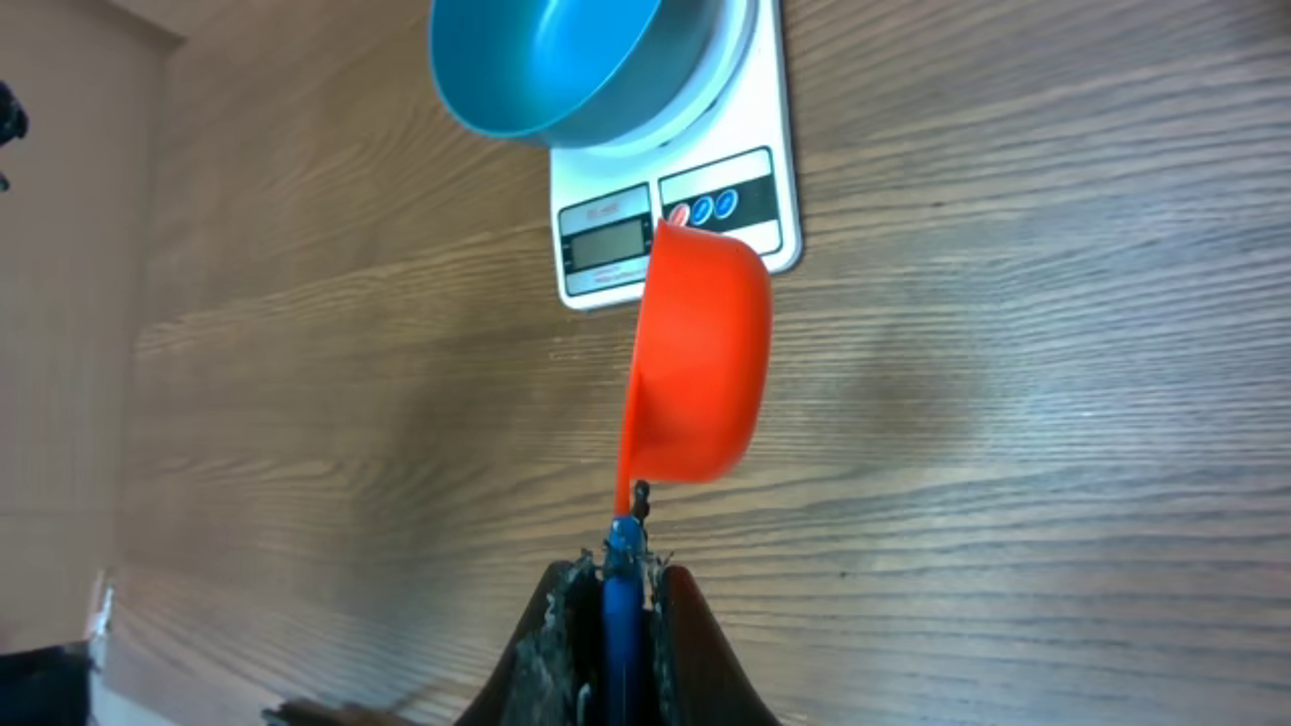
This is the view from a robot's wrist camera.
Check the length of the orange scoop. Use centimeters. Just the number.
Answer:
5.5
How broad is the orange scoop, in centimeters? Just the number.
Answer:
2.8
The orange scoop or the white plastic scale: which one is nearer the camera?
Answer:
orange scoop
